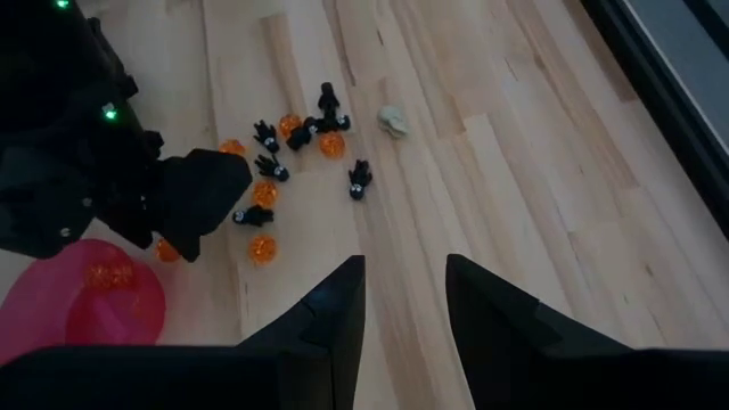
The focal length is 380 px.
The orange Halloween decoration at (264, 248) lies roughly 24 centimeters from the fingertips.
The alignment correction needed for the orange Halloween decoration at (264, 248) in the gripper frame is 10 centimeters to the left and 9 centimeters down.
